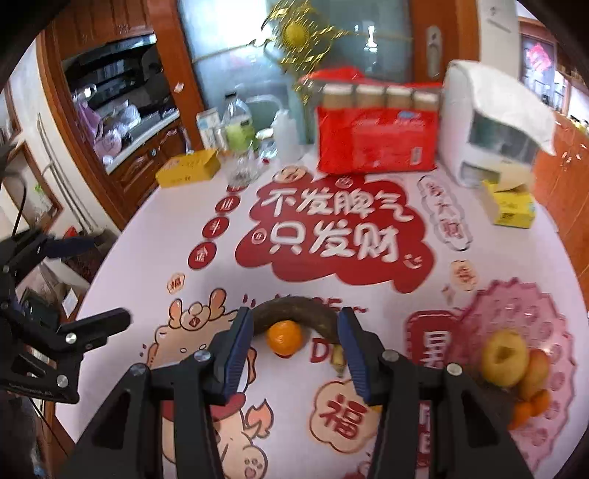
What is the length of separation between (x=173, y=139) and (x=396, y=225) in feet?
5.774

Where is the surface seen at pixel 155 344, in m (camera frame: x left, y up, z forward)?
(0.213, -0.138, 0.274)

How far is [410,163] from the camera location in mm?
429

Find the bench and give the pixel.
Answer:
(497, 258)

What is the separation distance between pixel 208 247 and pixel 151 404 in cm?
34.9

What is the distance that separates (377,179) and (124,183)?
1.390 meters

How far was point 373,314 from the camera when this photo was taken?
27.0 centimetres

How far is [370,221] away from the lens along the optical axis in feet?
1.218

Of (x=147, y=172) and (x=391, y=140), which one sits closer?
(x=391, y=140)

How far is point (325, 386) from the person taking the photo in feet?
0.732

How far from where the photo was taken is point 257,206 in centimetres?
43.4

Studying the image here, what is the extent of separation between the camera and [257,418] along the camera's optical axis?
0.206m

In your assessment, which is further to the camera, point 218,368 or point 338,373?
point 338,373

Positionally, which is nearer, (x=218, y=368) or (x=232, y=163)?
(x=218, y=368)

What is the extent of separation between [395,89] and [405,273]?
1.193ft

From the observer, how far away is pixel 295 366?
0.243 m

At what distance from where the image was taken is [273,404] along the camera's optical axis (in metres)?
0.216

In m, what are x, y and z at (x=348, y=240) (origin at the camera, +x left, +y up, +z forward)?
(-0.084, 0.021, 0.350)
